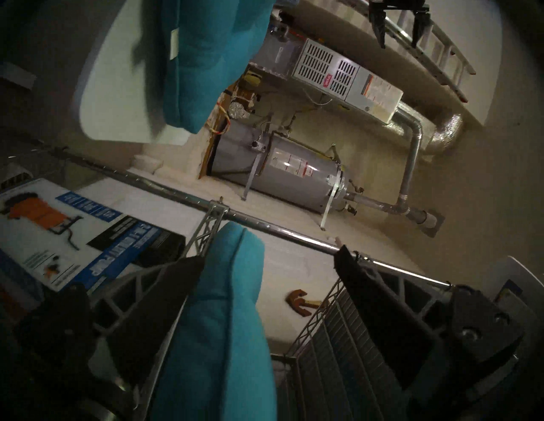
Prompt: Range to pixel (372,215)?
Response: 2899 millimetres

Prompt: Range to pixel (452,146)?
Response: 2123 millimetres

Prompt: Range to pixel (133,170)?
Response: 1641 millimetres

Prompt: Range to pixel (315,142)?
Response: 2505 millimetres

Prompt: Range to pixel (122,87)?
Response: 255 millimetres

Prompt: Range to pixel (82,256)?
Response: 222 millimetres

